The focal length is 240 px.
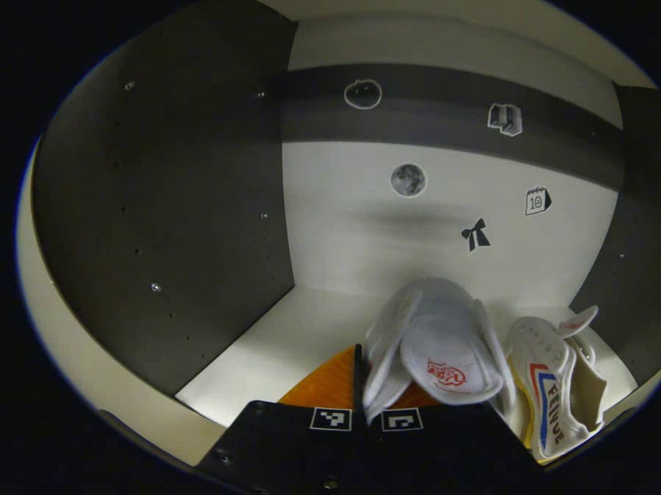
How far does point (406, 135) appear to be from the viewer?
0.220 m

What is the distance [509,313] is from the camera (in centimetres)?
26.8

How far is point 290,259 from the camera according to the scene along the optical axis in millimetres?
343

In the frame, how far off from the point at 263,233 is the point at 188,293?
12.2 cm

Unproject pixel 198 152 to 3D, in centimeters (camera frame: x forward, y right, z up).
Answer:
(14.4, -10.4, 7.9)

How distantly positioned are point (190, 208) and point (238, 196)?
0.195 feet

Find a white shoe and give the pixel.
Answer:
(447, 349)

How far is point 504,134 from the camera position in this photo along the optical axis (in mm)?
173

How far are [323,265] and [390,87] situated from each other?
0.286m

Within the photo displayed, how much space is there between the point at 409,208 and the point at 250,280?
0.209 m

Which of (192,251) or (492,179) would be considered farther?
(492,179)

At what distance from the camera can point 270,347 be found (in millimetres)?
235

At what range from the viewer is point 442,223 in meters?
0.259

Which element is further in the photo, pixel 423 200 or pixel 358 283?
pixel 358 283

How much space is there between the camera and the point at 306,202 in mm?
308

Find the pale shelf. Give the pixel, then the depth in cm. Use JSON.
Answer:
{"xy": [273, 345], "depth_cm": 23.7}

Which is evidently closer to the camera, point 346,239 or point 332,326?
point 332,326

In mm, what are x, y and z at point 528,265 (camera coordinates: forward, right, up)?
(239, 269, -30)

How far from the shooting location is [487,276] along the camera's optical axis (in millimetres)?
273
